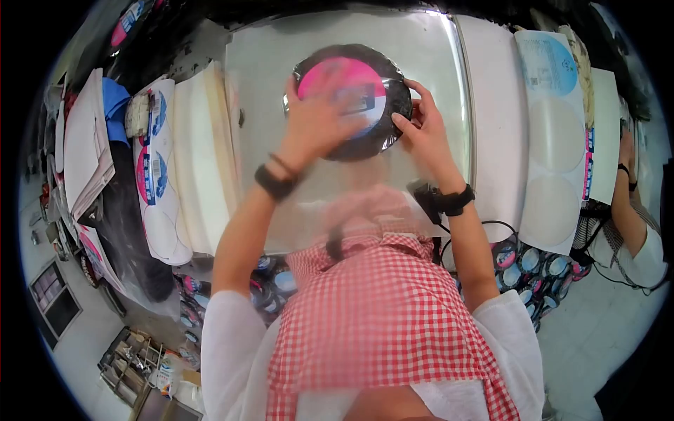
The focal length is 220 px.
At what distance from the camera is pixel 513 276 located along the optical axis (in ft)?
3.424

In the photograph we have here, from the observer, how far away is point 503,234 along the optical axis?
377 millimetres

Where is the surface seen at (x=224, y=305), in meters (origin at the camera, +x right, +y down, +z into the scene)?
(-0.154, 0.115, 0.221)

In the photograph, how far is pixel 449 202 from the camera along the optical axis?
306 mm

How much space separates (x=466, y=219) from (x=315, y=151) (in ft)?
0.799

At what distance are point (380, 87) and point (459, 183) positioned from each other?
0.605ft

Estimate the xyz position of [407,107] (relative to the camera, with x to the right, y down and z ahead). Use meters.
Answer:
(0.094, -0.165, 0.297)

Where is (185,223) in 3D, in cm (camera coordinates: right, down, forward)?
(-39.4, 2.3, 42.0)

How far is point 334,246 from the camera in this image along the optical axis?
38.0 cm

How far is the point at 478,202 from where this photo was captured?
376 mm

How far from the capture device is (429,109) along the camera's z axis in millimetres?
270

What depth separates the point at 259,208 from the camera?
27.8 cm

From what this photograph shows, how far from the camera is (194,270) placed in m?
0.612

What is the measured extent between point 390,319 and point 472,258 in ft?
0.616

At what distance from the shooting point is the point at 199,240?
433 mm

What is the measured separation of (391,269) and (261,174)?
0.717 feet

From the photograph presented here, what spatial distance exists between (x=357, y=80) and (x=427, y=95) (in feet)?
0.348
